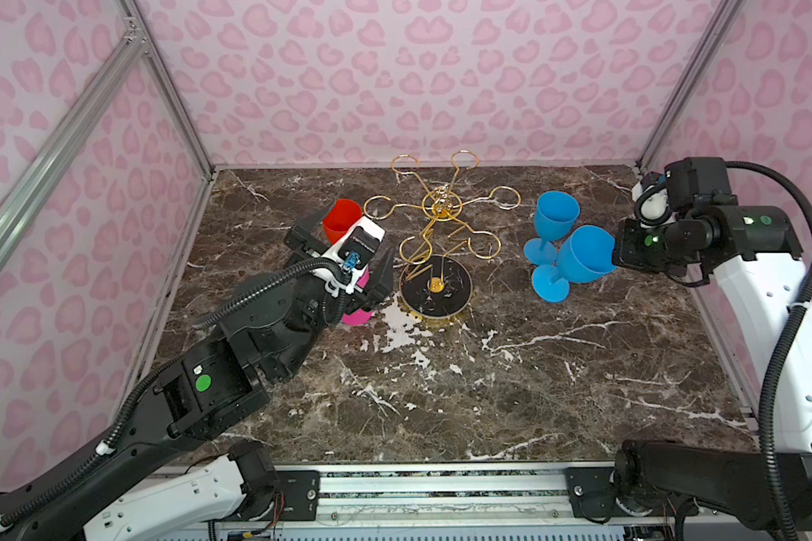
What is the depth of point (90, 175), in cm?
83.5
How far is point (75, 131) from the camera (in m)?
0.742
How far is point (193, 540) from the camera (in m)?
0.714
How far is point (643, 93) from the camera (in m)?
1.101
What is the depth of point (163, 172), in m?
1.080
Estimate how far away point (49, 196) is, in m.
0.690
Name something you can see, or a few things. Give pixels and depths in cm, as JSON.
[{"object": "pink plastic wine glass", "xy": [359, 317], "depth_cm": 95.1}, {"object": "gold wire glass rack", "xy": [433, 284], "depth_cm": 96.7}, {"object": "aluminium base rail", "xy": [357, 508], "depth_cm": 73.9}]
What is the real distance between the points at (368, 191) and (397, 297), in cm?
31.6
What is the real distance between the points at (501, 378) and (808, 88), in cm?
73.6
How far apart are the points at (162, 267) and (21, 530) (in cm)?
72.9
